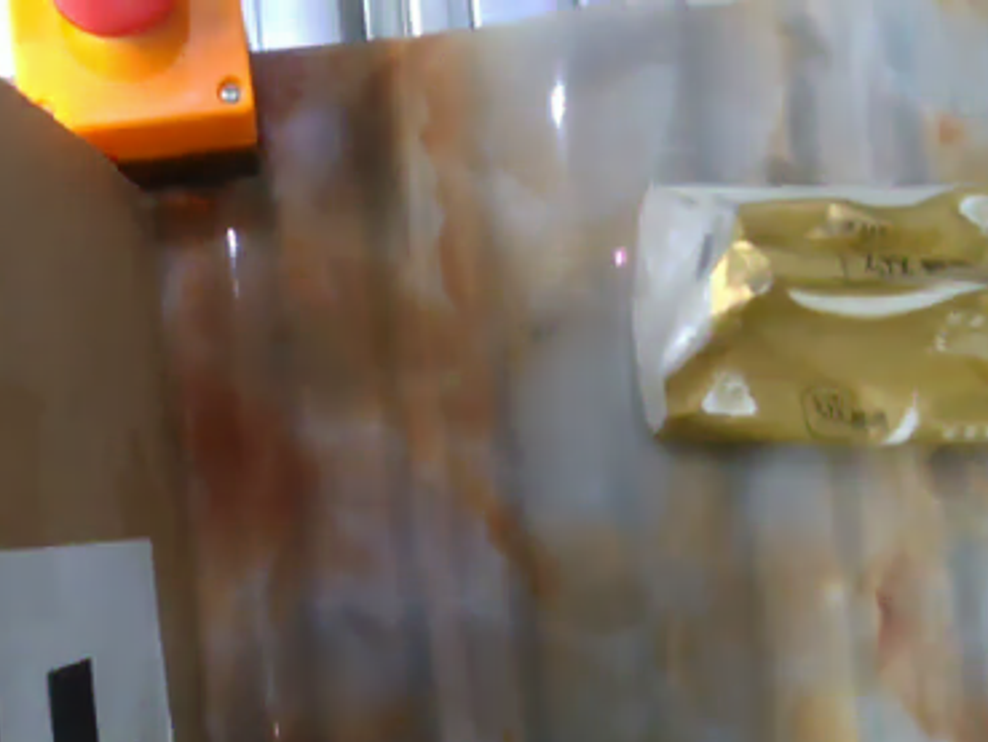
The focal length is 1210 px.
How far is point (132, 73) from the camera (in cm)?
36.8
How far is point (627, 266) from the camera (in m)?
0.44
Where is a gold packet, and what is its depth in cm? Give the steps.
Pixel: (807, 346)
Endpoints: (864, 191), (864, 443)
Size in the image = 443 − 191 = 252 px
True size ≈ 8.6 cm
Distance from the camera = focal length × true size ÷ size in the image = 1210 × 8.6 ÷ 252 = 41.3 cm
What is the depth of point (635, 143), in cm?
43.9
